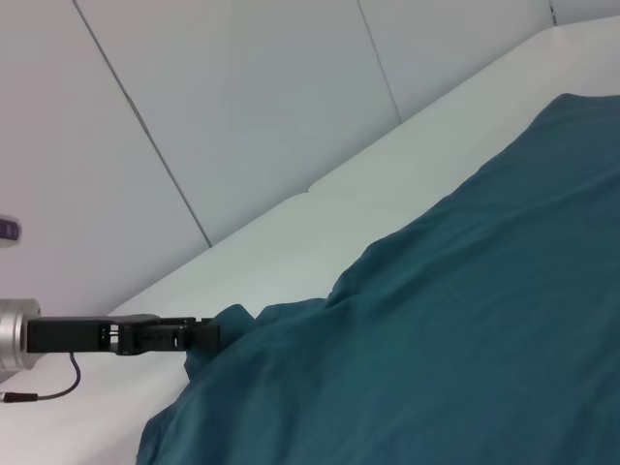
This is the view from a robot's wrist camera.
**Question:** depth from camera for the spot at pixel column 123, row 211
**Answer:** 77.3 cm

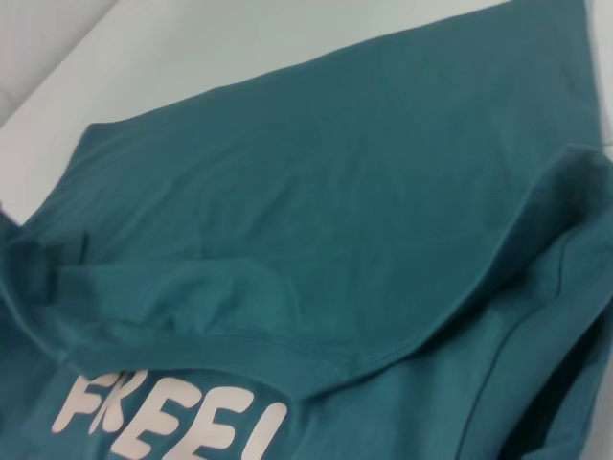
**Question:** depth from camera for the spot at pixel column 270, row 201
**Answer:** 44.0 cm

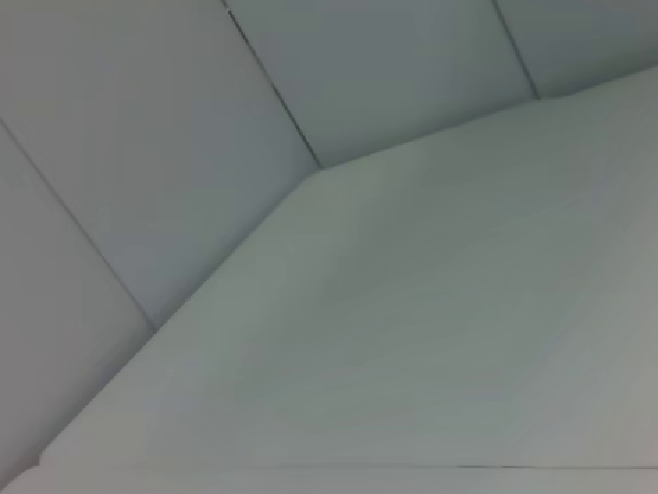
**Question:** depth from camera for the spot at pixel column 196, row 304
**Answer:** 103.8 cm

